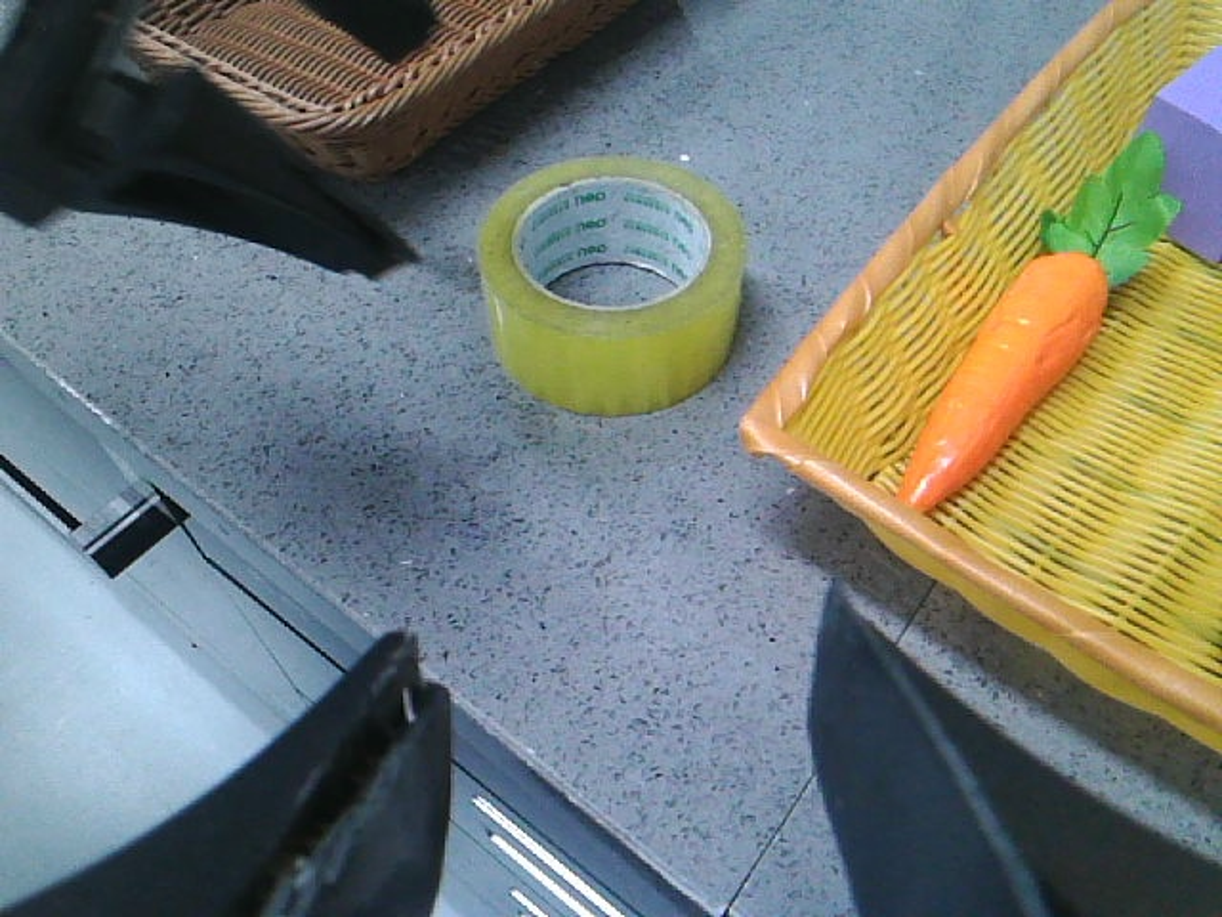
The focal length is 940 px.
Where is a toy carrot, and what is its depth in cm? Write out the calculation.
Location: (1045, 319)
Opposite edges: (1002, 299), (1082, 354)
Apparent size = √((1082 - 1002)² + (354 - 299)²) = 97 px
Real size ≈ 3.6 cm
Distance = focal length × real size / apparent size = 940 × 3.6 / 97 = 34.9 cm
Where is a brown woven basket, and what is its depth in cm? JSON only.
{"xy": [363, 115], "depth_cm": 40.9}
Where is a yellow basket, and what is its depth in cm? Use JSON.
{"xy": [1083, 543], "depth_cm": 34.4}
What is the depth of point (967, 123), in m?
0.510
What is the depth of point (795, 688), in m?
0.319
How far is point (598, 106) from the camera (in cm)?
52.1
